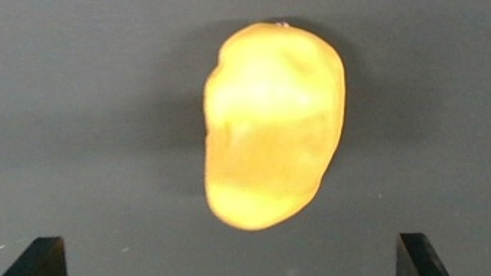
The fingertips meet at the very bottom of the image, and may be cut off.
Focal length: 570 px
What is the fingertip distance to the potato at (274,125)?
6.7 cm.
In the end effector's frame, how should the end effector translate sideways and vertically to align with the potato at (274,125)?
Right: 1.2 cm, then up: 3.1 cm.
